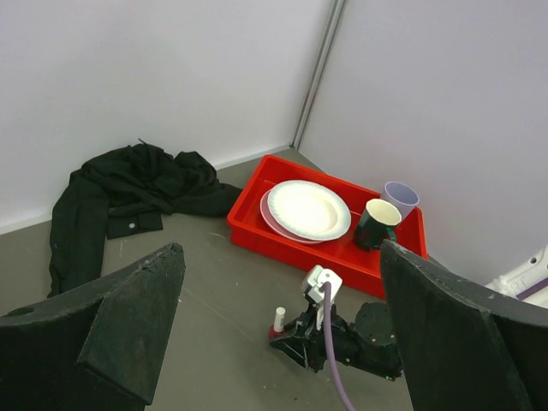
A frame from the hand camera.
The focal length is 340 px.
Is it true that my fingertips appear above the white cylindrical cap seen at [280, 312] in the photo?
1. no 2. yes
2. yes
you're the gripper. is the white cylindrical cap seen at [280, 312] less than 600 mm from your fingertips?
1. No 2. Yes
2. Yes
